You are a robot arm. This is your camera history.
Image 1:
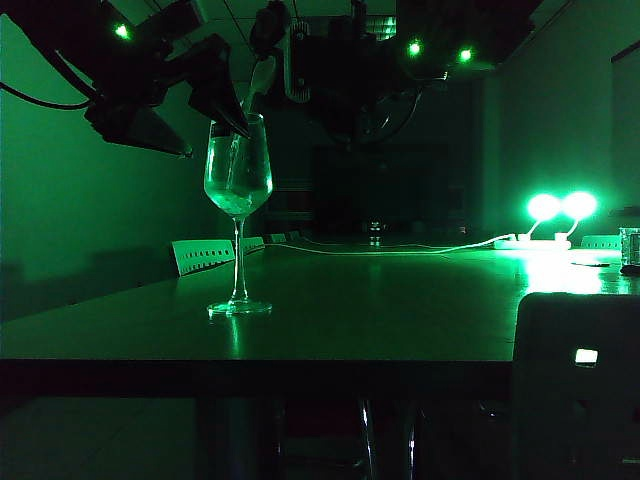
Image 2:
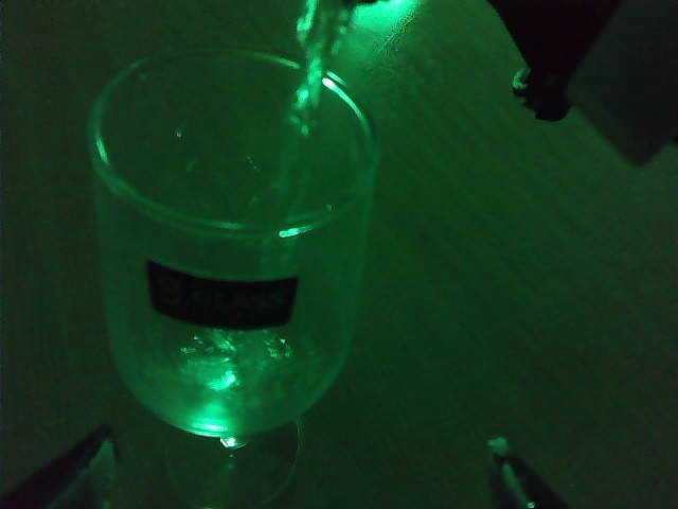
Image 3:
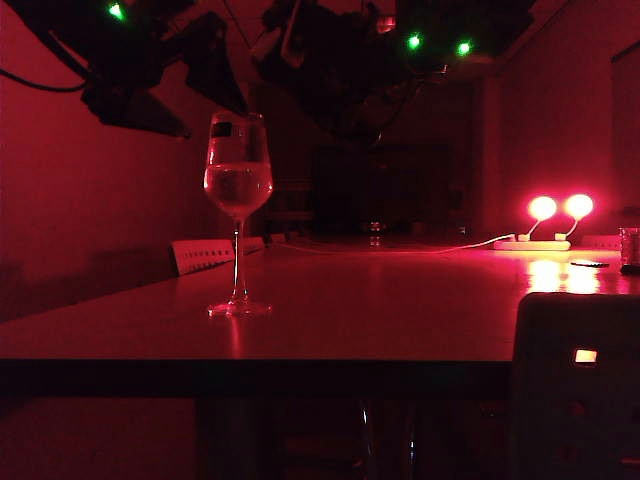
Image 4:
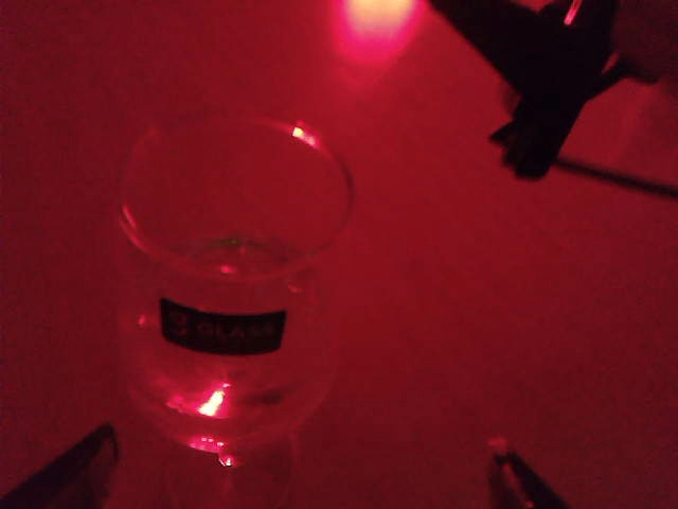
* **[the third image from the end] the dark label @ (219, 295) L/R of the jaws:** left
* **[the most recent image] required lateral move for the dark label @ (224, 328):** left
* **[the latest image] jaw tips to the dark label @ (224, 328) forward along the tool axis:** 0.024 metres
